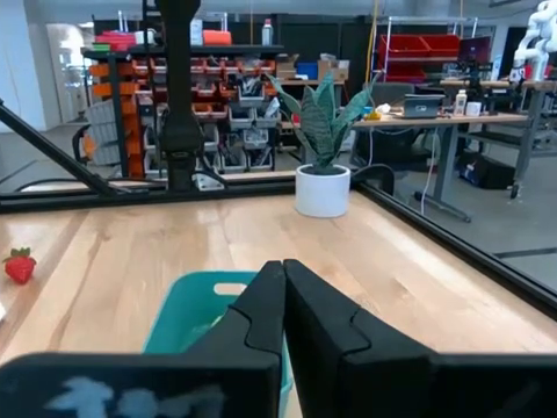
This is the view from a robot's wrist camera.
[request] what depth is the point at [402, 125] at
Roughly is fine. Write numbers in words.
[reply] two hundred fifty-two centimetres
[request] Tell me the distance from the viewpoint to the point at [116, 34]. Roughly is fine. Write numbers in words.
[reply] two hundred thirty-four centimetres
[request] Estimate, in the real 3D scene, the distance from the point at [347, 253] to the point at [137, 283]. Roughly is fine. Write numbers in words.
[reply] twenty-eight centimetres
[request] What is the depth separation between the point at [347, 253] and the point at [506, 20], the farther of the two? Roughly is fine. Write numbers in words.
[reply] four hundred twenty-three centimetres
[request] How far does the camera sit from the point at [53, 96]? Roughly is fine. Write numbers in words.
[reply] four hundred seventy centimetres
[request] What's the distance from my viewpoint to the point at [308, 26]? Roughly is fine. Write numbers in words.
[reply] four hundred thirty-seven centimetres
[request] Judging from the image, how far is the point at [402, 125] from the point at [53, 96]? Roughly is fine. Write numbers in words.
[reply] four hundred forty-six centimetres
